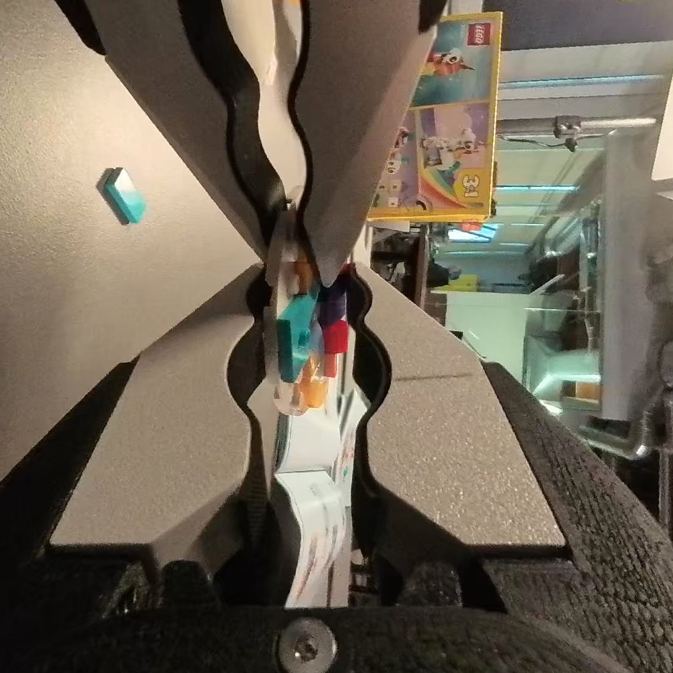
Query: how about the teal tile at pixel x=123, y=195, is it farther than 0.06m from the camera
Result: yes
Query: Give me the depth of the lego box at pixel x=454, y=133. In metres, please. Leave out the unit.
Result: 0.467
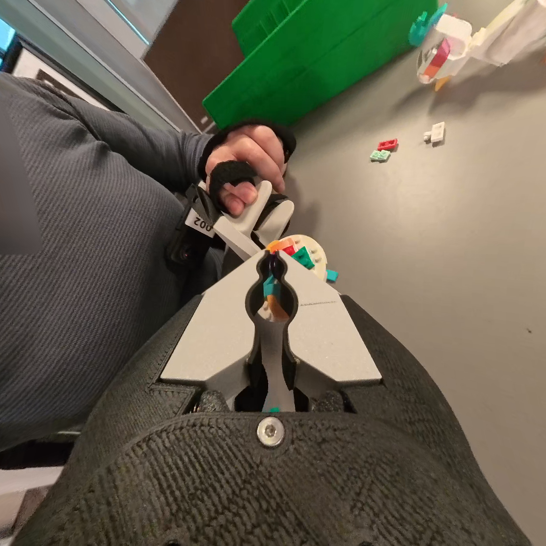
Query: how about the green box at pixel x=295, y=65, is it farther than 0.2m from the camera
Result: yes
Query: Give me the depth of the round white plate at pixel x=318, y=253. In metres, please. Leave out the unit.
Result: 0.145
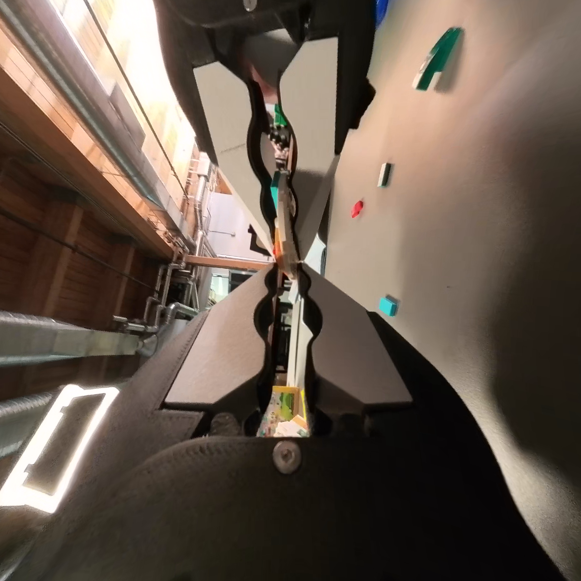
Query: how about the surface at x=207, y=131, is it farther than 0.06m from the camera
Result: yes
Query: Give me the depth of the tabletop at pixel x=471, y=220. In metres, please. Leave out the unit.
Result: 0.097
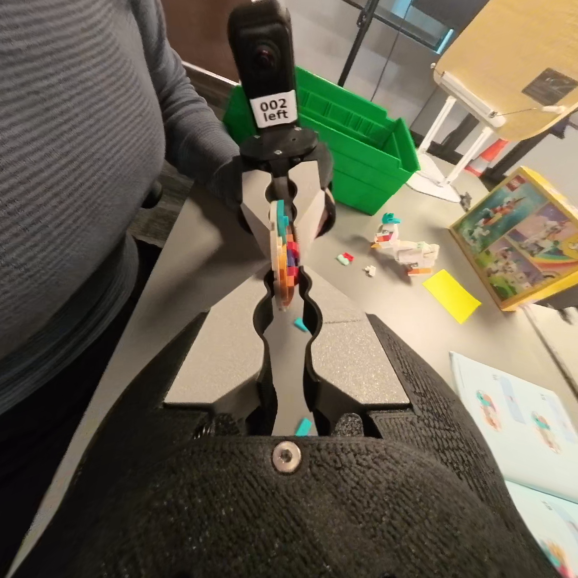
Query: how about the green bin at pixel x=359, y=147, is it farther than 0.2m from the camera
Result: yes
Query: Give me the depth of the open instruction booklet at pixel x=516, y=422. In metres, please. Leave out the unit.
Result: 0.282
